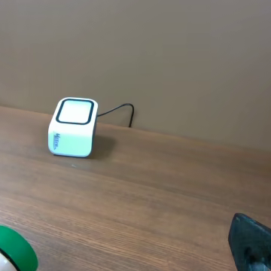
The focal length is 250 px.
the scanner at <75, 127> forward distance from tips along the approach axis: 375 millimeters
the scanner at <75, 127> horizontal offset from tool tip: Left by 76 millimeters
